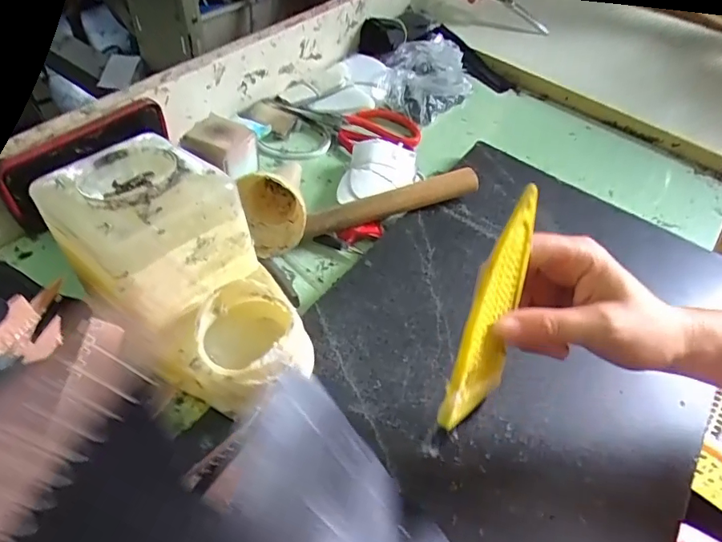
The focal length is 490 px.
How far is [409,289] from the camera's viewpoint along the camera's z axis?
1.381 ft

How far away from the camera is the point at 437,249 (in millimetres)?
452

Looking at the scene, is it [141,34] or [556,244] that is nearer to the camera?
[556,244]

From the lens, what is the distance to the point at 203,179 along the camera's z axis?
1.075 feet

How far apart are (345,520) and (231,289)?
17.7 cm

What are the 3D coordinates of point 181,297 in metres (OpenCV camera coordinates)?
(-0.123, 0.018, 0.335)

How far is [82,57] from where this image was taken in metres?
1.58

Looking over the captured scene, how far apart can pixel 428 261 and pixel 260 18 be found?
62.85 inches

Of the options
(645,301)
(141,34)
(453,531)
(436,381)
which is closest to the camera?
(645,301)

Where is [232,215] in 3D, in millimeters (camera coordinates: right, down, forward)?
(-89, -39, 338)

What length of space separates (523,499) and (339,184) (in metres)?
0.33

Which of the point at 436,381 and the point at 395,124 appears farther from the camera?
the point at 395,124

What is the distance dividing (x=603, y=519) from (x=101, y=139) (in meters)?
0.51

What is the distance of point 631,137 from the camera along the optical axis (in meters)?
0.67

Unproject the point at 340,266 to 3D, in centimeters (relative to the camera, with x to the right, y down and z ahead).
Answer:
(-1.9, -0.4, 46.2)

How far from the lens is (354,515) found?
21.1cm

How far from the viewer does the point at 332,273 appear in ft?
1.49

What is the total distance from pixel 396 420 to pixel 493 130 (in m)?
0.42

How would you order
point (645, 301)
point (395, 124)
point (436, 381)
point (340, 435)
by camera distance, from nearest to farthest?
point (340, 435), point (645, 301), point (436, 381), point (395, 124)

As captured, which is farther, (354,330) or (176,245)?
(354,330)

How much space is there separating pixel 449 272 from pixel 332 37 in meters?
0.37

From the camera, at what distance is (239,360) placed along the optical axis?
351mm

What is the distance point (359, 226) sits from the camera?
0.47m
